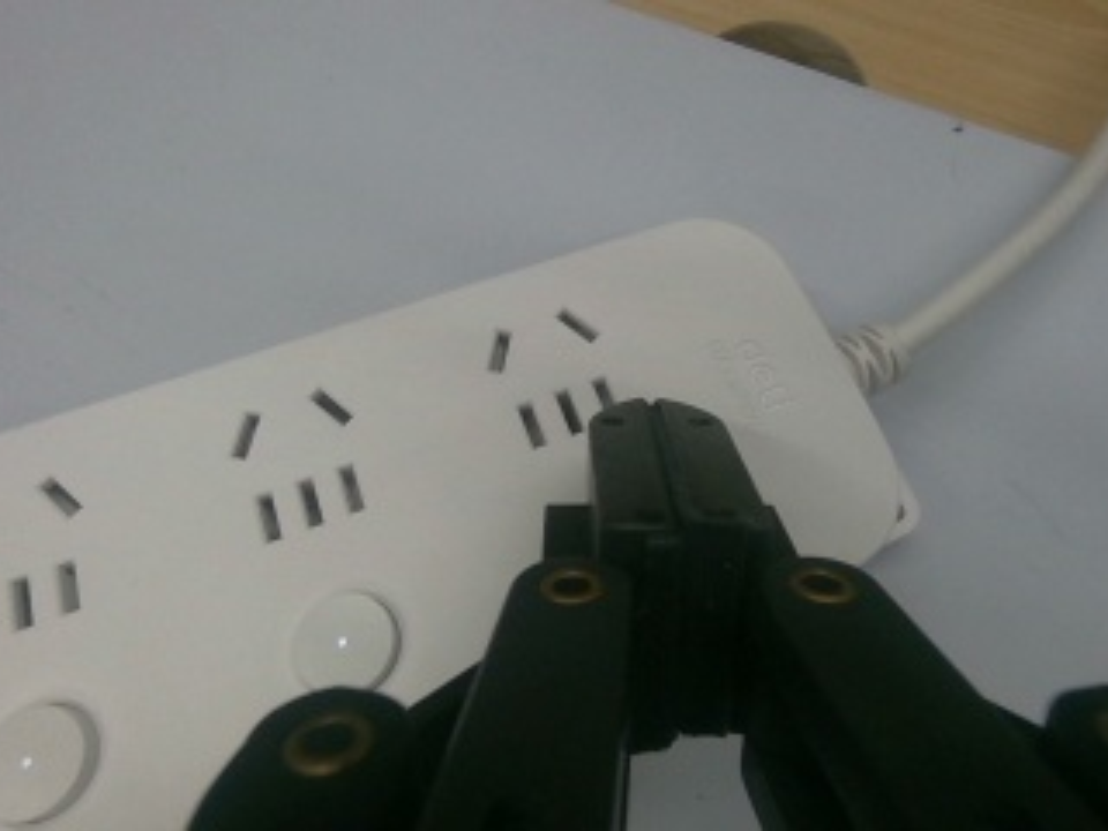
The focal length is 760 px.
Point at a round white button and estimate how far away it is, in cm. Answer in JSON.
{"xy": [344, 638], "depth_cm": 11.0}
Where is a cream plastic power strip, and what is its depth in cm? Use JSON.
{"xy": [244, 538], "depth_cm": 11.6}
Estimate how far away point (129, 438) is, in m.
0.123
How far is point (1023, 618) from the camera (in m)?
0.143
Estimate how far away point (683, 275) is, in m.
0.137
